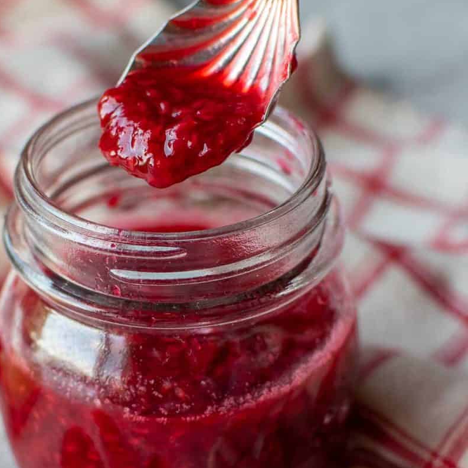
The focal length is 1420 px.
Q1. Calculate the distance from the red jam located at (x=177, y=425) to the glass jar located at (x=177, y=345). Answer in a sentence.
A1. The real-world distance between the red jam located at (x=177, y=425) and the glass jar located at (x=177, y=345) is approximately 1.8 centimeters.

Q2. Estimate how far from the lens the glass jar located at (x=177, y=345) is. Answer in a sentence.
A2. From the lens, the glass jar located at (x=177, y=345) is about 31.5 centimeters away.

Q3. Tell me the distance between the jar rim located at (x=173, y=257) and the spot at pixel (x=209, y=10). Answer in a sentence.
A3. distance from the jar rim located at (x=173, y=257) to the spot at pixel (x=209, y=10) is roughly 6.7 centimeters

Q4. In this picture, how far from the camera is the jar rim located at (x=173, y=257)? Answer in a sentence.
A4. In this image, the depth of the jar rim located at (x=173, y=257) is roughly 30.5 centimeters.

Q5. camera to the red jam located at (x=177, y=425) distance pls
Answer in a sentence.
A5. The red jam located at (x=177, y=425) is at a depth of 31.4 centimeters.

Q6. How far into the scene is the spot at pixel (x=209, y=10), counting from the camera? Use a full sentence.
A6. The distance from the camera to the spot at pixel (x=209, y=10) comes out to 33.6 centimeters.

Q7. What is the depth value of the spot at pixel (x=185, y=287)? Answer in a sentence.
A7. Along the camera's viewing axis, the spot at pixel (x=185, y=287) is 31.0 centimeters out.

Q8. In three-dimensional space, how far apart are the spot at pixel (x=25, y=403) and the spot at pixel (x=160, y=350)? Answer in a sentence.
A8. The direct distance between the spot at pixel (x=25, y=403) and the spot at pixel (x=160, y=350) works out to 3.9 centimeters.

